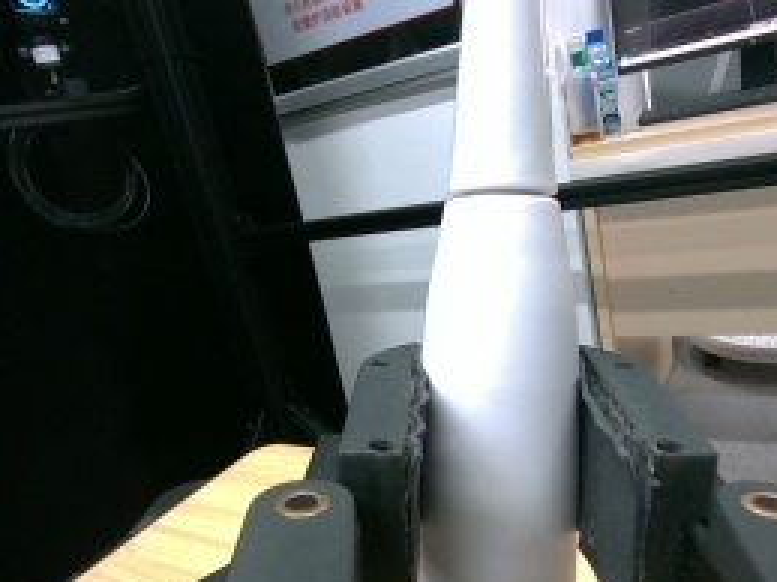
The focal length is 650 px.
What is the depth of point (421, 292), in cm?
161.3
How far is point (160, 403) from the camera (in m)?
1.486
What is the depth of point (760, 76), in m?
1.542
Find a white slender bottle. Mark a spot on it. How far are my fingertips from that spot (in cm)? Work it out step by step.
Where the fingertips would meet: at (491, 397), depth ≈ 11.2 cm
White slender bottle: at (499, 325), depth ≈ 9.3 cm
Forward = object depth - fingertip depth = 9.3 - 11.2 = -1.9 cm
Right of the fingertips ≈ 0.0 cm
Down from the fingertips ≈ -1.1 cm
Straight-line distance = √(forward² + right² + down²) = √((-1.9)² + 0.0² + (-1.1)²) = 2.2 cm
